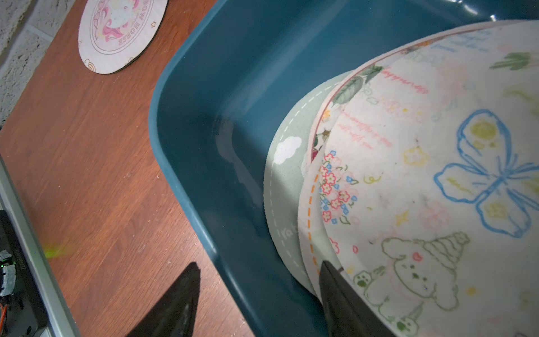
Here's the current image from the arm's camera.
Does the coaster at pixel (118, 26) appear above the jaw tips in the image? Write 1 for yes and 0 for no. 1.
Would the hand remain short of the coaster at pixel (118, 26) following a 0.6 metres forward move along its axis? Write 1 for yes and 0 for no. 0
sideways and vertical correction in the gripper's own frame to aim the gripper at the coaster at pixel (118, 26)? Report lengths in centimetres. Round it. Left by 20 centimetres, up by 13 centimetres.
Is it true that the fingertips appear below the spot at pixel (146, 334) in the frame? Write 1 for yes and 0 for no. 0.
